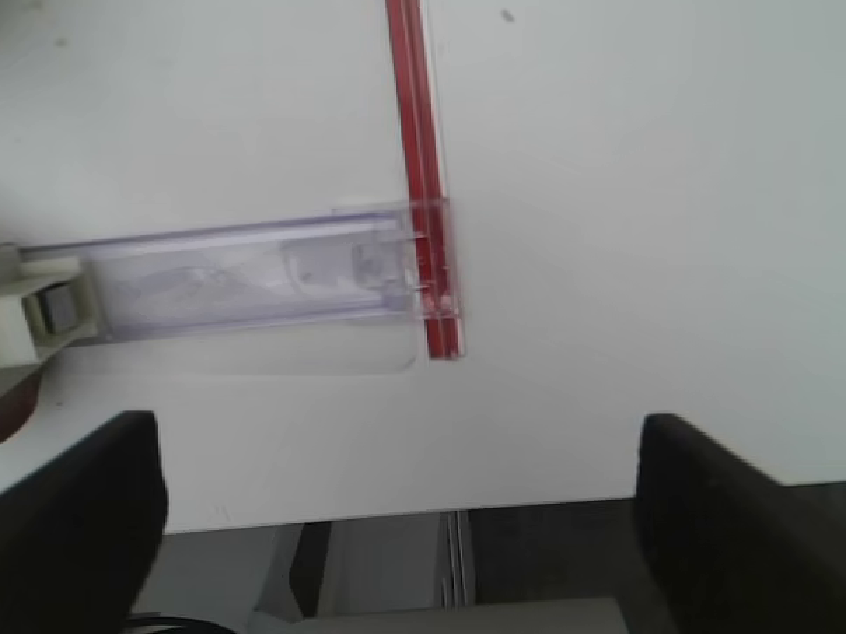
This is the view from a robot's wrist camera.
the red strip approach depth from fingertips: 11 cm.
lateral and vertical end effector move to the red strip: Right 1 cm / up 0 cm.
